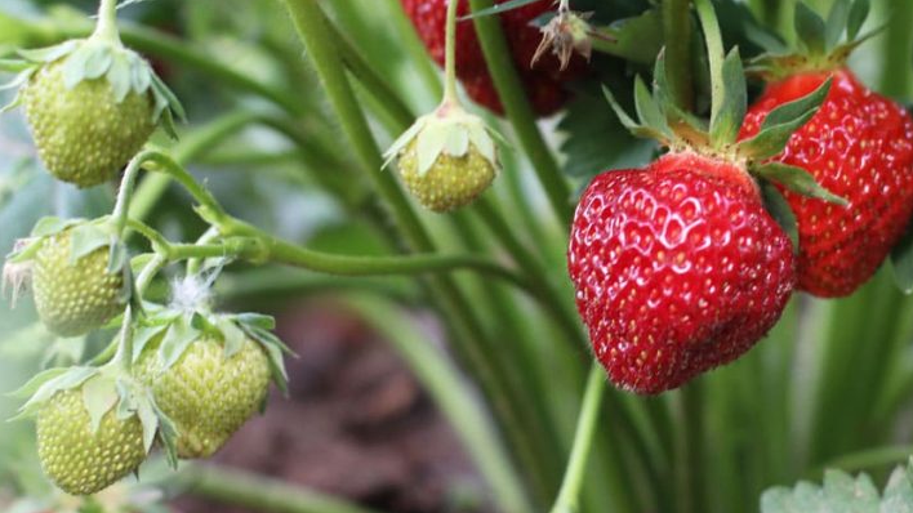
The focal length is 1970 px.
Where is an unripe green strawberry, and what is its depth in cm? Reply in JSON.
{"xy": [92, 106], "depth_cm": 23.8}
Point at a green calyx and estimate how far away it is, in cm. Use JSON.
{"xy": [725, 116], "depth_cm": 26.0}
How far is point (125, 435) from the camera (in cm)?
24.4
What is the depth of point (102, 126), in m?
0.239
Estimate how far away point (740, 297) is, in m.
0.256
